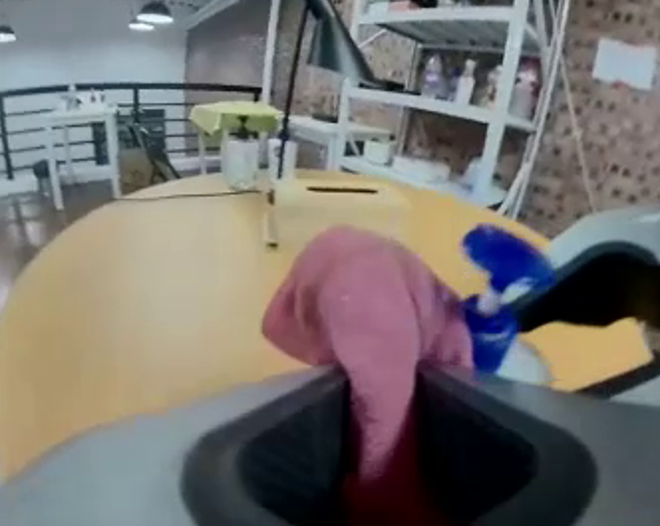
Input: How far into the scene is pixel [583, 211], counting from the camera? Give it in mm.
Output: Roughly 1206 millimetres
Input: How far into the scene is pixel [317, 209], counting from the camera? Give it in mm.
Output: Roughly 457 millimetres
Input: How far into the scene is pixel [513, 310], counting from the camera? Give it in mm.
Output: Roughly 133 millimetres
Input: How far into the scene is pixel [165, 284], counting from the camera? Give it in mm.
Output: Roughly 370 millimetres
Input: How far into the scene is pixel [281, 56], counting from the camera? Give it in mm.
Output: Roughly 2908 millimetres
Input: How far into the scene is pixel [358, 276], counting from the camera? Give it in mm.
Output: Roughly 106 millimetres
